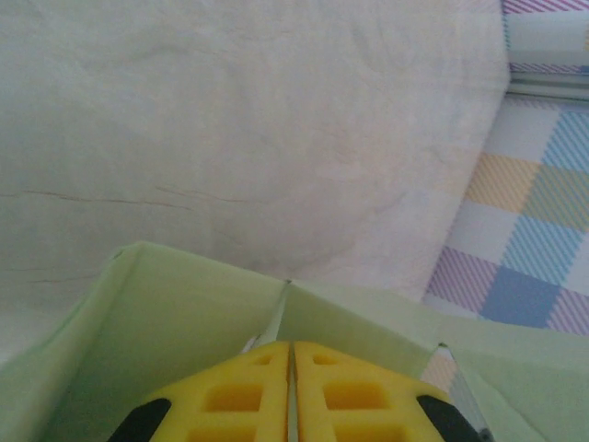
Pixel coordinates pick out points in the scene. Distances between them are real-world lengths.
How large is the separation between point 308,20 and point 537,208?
1.791 ft

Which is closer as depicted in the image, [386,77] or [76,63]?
[76,63]

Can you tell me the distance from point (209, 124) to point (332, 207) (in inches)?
5.10

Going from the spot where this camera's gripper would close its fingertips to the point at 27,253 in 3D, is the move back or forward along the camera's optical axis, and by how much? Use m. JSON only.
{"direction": "forward", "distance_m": 0.028}

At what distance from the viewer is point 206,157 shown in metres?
0.165

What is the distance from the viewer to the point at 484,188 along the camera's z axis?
61.5 cm

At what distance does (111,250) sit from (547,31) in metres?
0.587

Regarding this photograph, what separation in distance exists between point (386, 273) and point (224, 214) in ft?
0.879

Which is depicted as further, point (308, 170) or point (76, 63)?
point (308, 170)

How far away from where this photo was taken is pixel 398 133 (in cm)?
31.2

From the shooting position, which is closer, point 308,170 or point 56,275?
point 56,275

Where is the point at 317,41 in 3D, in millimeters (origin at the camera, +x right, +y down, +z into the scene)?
(15, -98, 196)

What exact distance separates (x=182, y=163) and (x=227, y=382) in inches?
4.30

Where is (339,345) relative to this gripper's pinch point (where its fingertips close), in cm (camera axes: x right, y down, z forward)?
(1.4, 0.1, 1.2)

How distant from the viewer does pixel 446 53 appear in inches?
13.25

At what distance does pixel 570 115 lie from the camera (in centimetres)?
56.2

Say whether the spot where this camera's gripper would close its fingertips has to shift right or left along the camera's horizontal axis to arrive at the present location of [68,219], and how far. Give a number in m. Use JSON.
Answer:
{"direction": "left", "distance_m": 0.080}

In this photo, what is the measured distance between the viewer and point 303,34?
0.613 ft

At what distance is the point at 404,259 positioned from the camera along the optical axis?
0.434 m

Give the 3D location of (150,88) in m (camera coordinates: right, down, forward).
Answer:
(-0.052, -0.050, 0.135)

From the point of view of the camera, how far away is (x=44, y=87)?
0.110 meters

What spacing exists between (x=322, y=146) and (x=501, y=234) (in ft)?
1.606

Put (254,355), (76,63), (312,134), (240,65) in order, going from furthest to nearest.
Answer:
(312,134) > (240,65) > (76,63) > (254,355)

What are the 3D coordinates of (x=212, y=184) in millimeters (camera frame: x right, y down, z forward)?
(-37, -18, 173)

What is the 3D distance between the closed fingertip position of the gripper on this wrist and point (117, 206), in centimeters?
9.2

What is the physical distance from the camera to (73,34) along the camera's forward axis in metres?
0.111

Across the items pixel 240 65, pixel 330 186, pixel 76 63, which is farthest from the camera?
pixel 330 186
